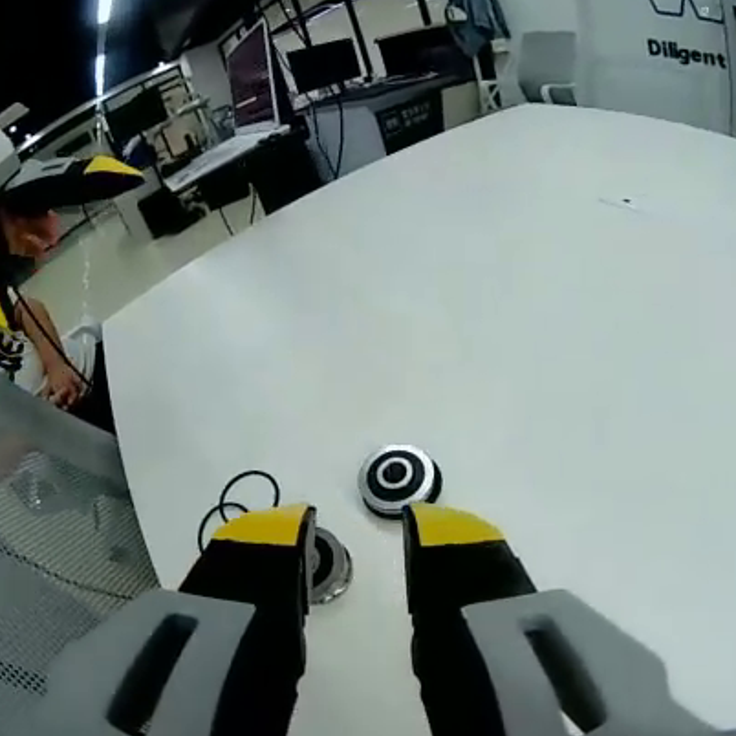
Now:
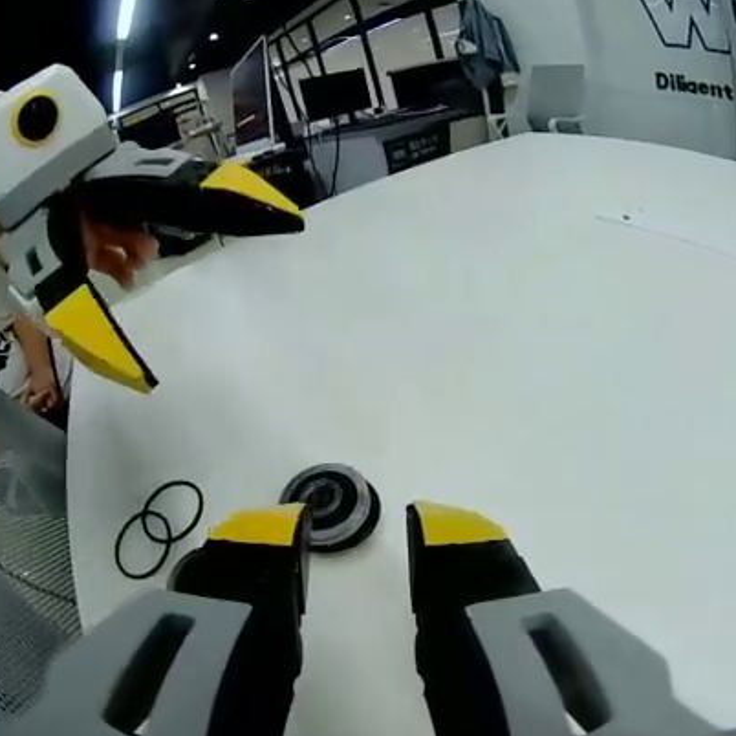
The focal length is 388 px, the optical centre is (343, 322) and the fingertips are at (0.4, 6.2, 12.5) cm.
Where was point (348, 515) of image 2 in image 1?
[417, 488]
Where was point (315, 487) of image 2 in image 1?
[388, 464]
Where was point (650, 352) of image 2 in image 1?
[648, 335]
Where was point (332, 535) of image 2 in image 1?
[400, 507]
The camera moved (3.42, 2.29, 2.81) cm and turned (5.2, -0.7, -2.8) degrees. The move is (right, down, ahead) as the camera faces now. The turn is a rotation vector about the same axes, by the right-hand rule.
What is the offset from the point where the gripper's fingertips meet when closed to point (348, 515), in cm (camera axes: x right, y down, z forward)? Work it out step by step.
Same point in image 1: (417, 488)
Lens distortion: too large to triangulate
Depth by eye ≈ 14.8 cm
Right of the camera ≈ 0.2 cm
Down from the camera ≈ 8.0 cm
From the fingertips = (right, down, depth) − fingertips = (0.2, 8.0, 14.8) − (0.4, 6.2, 12.5) = (-0.2, 1.8, 2.3) cm
Would the fingertips close on that exact spot? no
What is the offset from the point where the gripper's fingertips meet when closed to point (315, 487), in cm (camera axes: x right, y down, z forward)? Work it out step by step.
Same point in image 1: (388, 464)
Lens distortion: small
Without the rotation = (388, 464) rotated by (-5.2, 0.7, 2.8) degrees = (387, 508)
Parallax in x = 387 − 315 = 72 px
Pixels from centre = 387 − 343 = 44 px
Depth = (focal length × move right − pixels from centre × move ahead) ÷ parallax = (388 × 3.42 − 44 × 2.81) ÷ 72 = (1326.96 − 123.64) ÷ 72 = 1203.32 ÷ 72 = 16.7 cm
Right of the camera ≈ -1.3 cm
Down from the camera ≈ 7.6 cm
From the fingertips = (right, down, depth) − fingertips = (-1.3, 7.6, 16.7) − (0.4, 6.2, 12.5) = (-1.7, 1.4, 4.2) cm
Would the fingertips close on that exact spot? no
